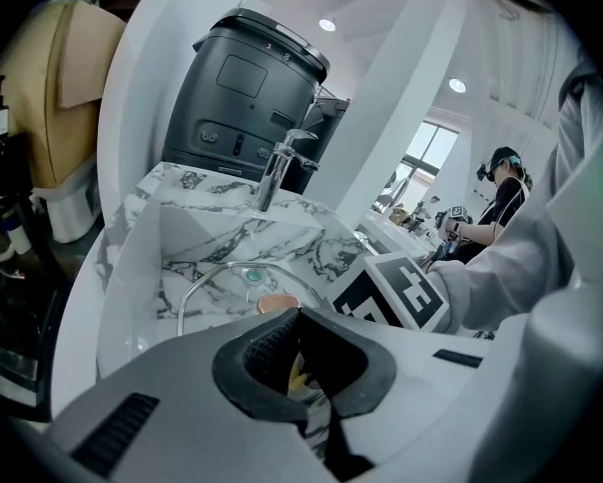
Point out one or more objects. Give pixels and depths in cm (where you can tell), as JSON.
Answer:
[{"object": "chrome faucet", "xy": [279, 172], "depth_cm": 28.4}, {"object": "black appliance", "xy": [243, 92]}]

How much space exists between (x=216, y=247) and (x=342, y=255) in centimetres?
30.8

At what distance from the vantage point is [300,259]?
1.547ft

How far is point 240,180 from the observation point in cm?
31.2

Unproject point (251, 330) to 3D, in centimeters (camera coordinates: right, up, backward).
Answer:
(-2.6, -4.8, -7.2)

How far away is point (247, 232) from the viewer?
30.9 centimetres

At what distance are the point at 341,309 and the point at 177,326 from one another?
247 millimetres

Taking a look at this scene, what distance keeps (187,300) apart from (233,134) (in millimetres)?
580

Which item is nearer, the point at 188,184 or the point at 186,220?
the point at 186,220

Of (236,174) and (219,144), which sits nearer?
(219,144)

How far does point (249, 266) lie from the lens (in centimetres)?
35.7

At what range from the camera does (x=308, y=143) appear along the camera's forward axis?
911 mm

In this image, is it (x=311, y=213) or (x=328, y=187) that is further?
(x=328, y=187)

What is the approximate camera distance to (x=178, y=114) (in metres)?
0.348

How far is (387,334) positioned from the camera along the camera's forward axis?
0.064 metres

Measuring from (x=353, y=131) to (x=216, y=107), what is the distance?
538 mm

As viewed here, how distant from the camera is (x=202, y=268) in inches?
11.32

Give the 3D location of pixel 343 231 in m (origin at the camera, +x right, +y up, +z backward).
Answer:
(0.113, 0.026, -0.394)
